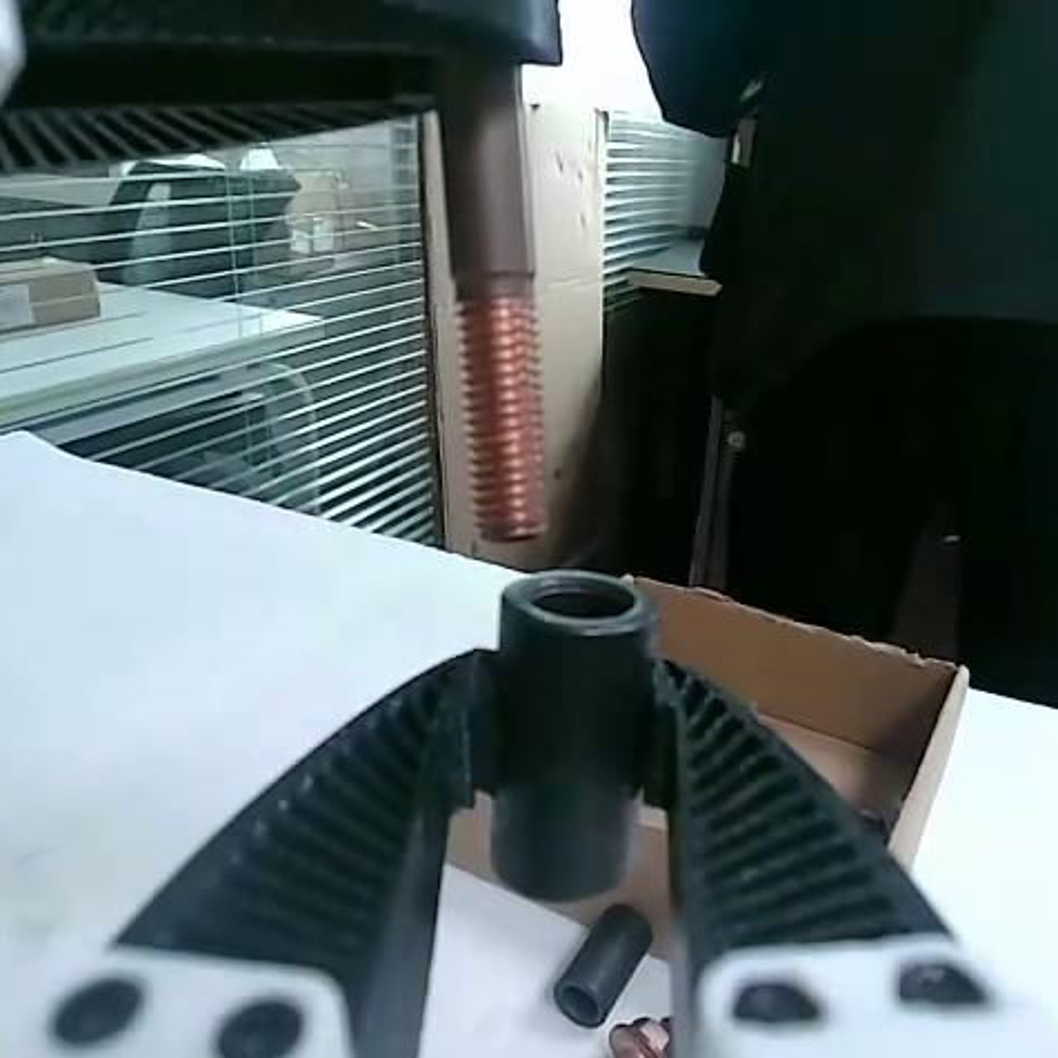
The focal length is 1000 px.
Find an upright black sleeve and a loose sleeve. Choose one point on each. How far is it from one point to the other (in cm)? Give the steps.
Upright black sleeve: pixel (574, 767), depth ≈ 13.0 cm
Loose sleeve: pixel (603, 967), depth ≈ 30.0 cm
Offset across the image ≈ 10.0 cm
Depth offset = 30.0 - 13.0 = 17.0 cm
Distance = √(offset across the image² + depth offset²) = √(10.0² + 17.0²) = 19.7 cm
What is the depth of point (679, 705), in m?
0.128
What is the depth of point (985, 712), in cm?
46.0
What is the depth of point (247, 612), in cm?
51.2
